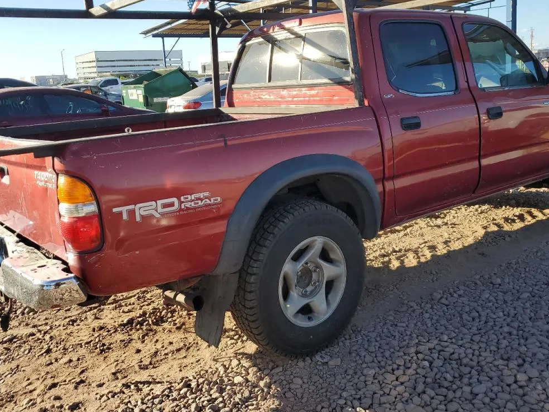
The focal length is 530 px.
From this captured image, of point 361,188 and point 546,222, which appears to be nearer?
point 361,188

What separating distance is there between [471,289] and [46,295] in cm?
281

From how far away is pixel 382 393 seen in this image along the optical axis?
2.70 m

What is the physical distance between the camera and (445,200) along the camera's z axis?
3900mm

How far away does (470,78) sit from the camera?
12.9ft

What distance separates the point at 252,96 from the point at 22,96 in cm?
602

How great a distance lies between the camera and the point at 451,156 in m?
3.75

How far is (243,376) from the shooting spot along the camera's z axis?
116 inches

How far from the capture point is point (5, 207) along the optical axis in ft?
10.4

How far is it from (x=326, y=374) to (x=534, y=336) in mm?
1256

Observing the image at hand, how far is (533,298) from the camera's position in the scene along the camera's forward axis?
3.57 m

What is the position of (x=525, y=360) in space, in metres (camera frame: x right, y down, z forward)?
(1.36, 0.84, 2.86)

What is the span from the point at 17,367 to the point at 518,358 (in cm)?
287

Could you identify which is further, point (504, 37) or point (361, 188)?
point (504, 37)

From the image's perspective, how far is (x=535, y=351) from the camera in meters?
2.91

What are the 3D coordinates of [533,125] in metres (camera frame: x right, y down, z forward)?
(2.16, -0.67, 4.32)

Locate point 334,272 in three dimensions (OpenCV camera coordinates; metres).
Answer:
(0.35, 0.39, 3.13)

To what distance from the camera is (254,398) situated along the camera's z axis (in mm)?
2766

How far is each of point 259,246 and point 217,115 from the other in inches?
86.3

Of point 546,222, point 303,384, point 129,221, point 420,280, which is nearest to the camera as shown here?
point 129,221

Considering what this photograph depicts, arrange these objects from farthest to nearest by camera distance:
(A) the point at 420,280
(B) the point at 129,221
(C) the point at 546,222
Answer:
(C) the point at 546,222 > (A) the point at 420,280 > (B) the point at 129,221

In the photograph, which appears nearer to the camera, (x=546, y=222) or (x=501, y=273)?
(x=501, y=273)

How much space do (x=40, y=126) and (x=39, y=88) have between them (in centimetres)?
623
